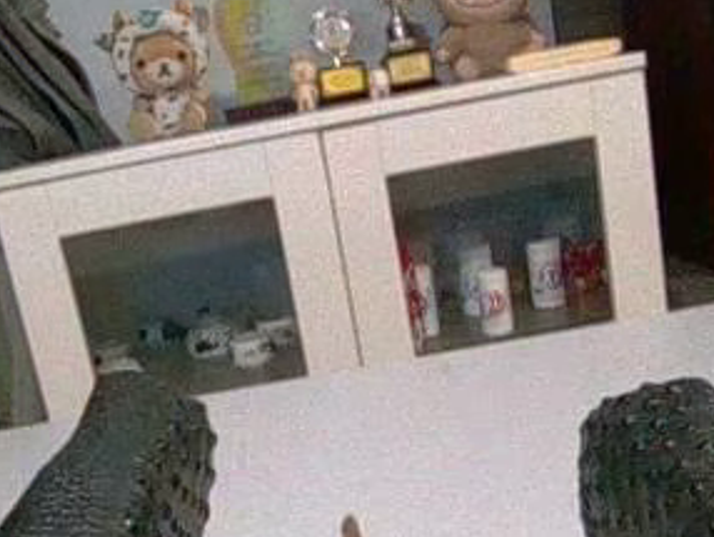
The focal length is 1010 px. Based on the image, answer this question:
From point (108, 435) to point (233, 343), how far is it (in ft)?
3.526

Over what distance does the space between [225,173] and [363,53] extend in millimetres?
374

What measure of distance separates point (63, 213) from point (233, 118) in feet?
1.052

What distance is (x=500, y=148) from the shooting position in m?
1.100

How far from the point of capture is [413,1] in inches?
53.31

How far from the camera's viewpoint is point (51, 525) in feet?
0.227

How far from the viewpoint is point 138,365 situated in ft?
3.772

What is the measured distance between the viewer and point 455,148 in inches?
43.22

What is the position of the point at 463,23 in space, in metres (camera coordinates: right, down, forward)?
(0.134, -0.311, 1.328)

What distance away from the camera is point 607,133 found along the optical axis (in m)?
1.104

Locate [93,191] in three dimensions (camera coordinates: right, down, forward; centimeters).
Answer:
(-28.1, -8.1, 107.7)

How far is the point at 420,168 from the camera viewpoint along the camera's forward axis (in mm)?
1114

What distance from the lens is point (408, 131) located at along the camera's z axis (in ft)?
3.580

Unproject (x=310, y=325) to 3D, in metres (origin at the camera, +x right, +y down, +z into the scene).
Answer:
(-0.053, 0.065, 1.131)

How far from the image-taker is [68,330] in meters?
1.100

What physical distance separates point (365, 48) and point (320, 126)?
0.330 m
